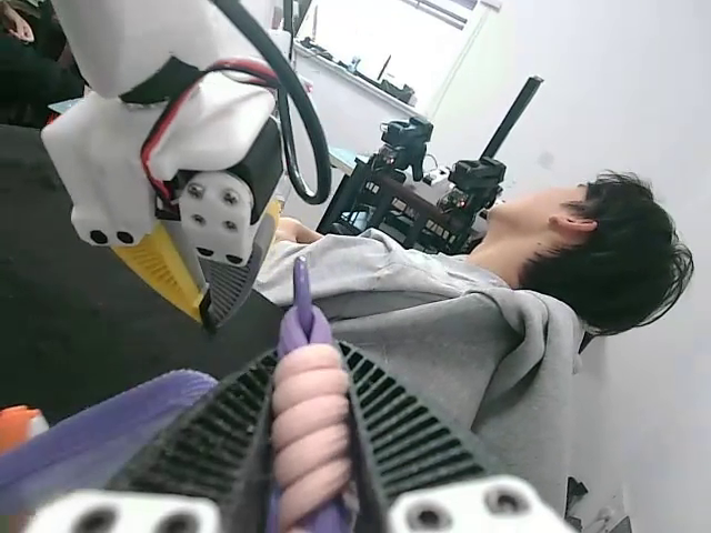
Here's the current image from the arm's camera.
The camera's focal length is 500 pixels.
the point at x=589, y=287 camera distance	66.3 centimeters
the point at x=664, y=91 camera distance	160.1 centimeters
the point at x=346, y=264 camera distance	62.0 centimeters
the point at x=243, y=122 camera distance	16.8 centimeters
